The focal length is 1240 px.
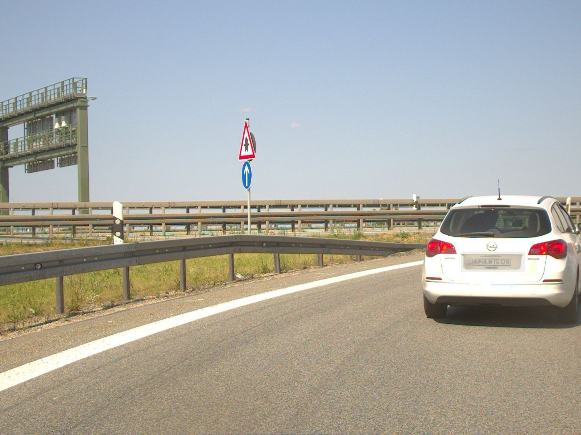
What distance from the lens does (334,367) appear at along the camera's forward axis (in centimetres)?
1051

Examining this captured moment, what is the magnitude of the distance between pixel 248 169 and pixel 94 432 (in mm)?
25094

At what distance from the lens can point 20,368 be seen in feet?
32.3

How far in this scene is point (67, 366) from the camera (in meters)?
10.00

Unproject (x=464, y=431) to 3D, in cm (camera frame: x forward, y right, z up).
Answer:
(786, 110, -134)

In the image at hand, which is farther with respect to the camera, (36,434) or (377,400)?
(377,400)

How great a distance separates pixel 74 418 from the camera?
7.99 m

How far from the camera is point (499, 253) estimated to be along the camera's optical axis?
1331 cm

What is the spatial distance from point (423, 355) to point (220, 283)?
7433 millimetres

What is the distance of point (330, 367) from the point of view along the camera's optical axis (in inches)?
417

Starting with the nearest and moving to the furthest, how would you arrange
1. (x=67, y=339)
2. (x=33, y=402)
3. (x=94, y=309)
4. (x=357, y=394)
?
(x=33, y=402) < (x=357, y=394) < (x=67, y=339) < (x=94, y=309)

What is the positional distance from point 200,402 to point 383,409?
4.20 feet

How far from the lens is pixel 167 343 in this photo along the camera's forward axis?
11692mm

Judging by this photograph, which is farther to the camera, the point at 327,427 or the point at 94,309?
the point at 94,309

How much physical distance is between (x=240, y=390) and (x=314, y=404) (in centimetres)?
68

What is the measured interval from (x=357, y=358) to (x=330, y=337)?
147 cm

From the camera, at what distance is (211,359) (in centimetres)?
1064

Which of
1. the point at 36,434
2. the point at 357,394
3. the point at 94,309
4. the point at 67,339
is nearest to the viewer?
the point at 36,434

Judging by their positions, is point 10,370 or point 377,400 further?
point 10,370

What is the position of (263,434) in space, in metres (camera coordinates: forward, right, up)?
(7.74, -0.17, -1.34)

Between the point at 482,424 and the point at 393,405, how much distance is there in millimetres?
772

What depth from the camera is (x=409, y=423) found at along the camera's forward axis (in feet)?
26.5

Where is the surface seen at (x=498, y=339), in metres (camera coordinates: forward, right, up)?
(12.85, 2.14, -1.26)
